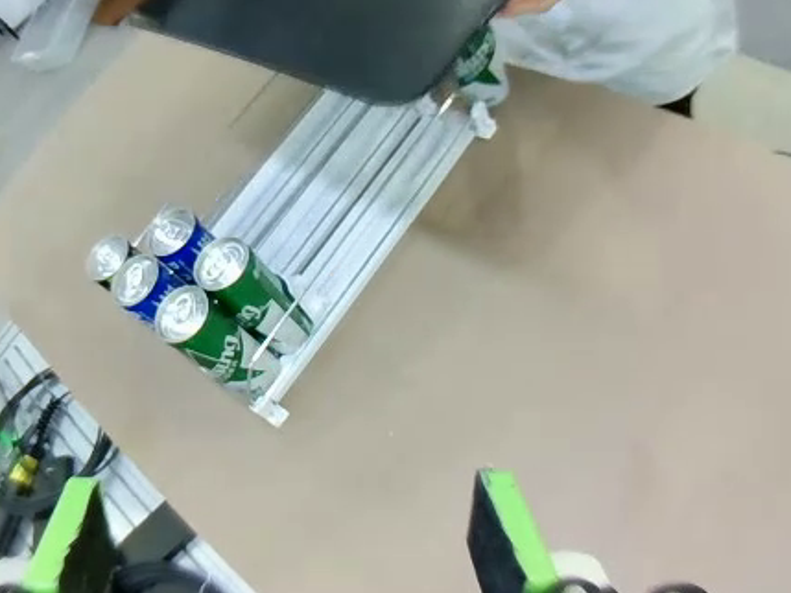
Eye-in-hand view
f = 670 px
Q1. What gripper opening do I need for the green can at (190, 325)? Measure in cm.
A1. About 4.6 centimeters.

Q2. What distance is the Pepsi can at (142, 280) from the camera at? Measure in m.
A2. About 0.569 meters.

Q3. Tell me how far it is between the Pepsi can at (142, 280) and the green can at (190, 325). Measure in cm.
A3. About 7.8 centimeters.

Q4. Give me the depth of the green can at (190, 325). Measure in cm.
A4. About 52.1 centimeters.

